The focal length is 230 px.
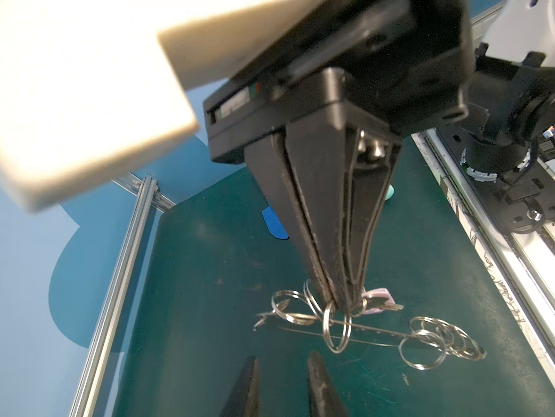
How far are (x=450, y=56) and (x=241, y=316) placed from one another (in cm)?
42.6

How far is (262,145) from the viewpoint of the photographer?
9.4cm

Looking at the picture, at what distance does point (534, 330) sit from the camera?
0.230 meters

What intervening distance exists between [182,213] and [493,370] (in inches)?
27.38

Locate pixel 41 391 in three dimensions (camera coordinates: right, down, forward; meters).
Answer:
(-0.418, 0.299, 0.386)

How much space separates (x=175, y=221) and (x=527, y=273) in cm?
72.7

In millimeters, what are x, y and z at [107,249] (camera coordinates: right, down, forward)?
(-419, 97, 573)

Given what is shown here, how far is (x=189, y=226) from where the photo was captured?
636mm

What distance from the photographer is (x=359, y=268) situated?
99 mm

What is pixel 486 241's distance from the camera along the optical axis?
291 millimetres

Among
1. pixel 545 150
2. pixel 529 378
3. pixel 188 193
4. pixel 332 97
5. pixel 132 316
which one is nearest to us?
pixel 332 97

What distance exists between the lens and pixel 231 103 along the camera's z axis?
10.6 cm

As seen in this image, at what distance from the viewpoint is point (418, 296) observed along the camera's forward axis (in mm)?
294

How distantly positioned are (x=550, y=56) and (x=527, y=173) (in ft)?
0.465

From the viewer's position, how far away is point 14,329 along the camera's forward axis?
391 mm

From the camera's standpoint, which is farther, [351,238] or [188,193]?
[188,193]

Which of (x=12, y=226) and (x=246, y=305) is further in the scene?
(x=12, y=226)
